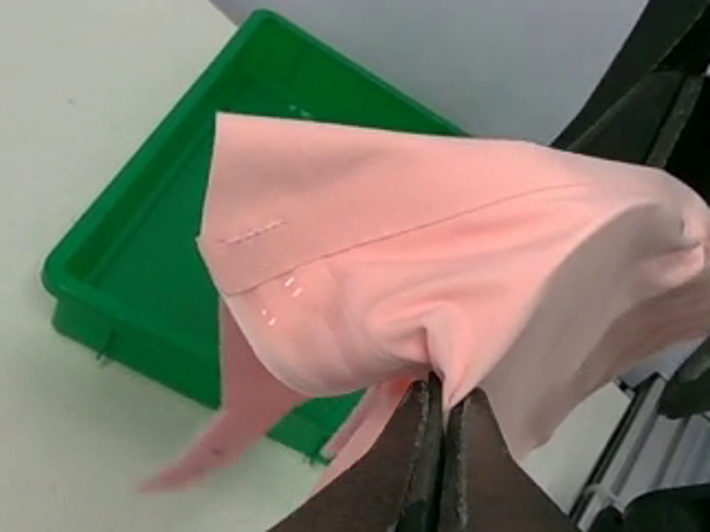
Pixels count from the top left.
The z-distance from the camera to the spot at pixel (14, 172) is 63.3 centimetres.
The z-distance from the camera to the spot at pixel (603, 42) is 70.9 centimetres.
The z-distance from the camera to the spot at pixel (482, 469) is 10.0 centimetres.
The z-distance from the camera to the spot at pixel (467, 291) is 15.0 centimetres.
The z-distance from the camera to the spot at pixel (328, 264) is 16.5 centimetres.
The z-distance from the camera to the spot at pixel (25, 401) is 53.2 centimetres.
